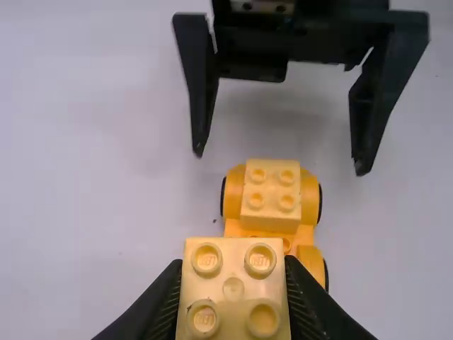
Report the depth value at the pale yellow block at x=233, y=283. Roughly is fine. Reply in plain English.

Maybe 82 millimetres.

